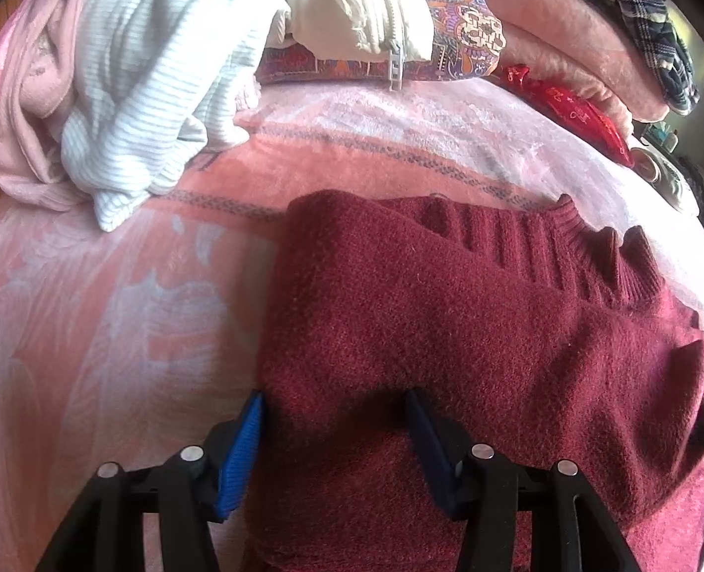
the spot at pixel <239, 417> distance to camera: 0.090 m
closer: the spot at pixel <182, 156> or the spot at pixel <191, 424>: The spot at pixel <191, 424>
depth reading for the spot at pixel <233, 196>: 0.201 m
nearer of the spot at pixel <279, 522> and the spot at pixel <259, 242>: The spot at pixel <279, 522>
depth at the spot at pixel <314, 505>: 0.089 m
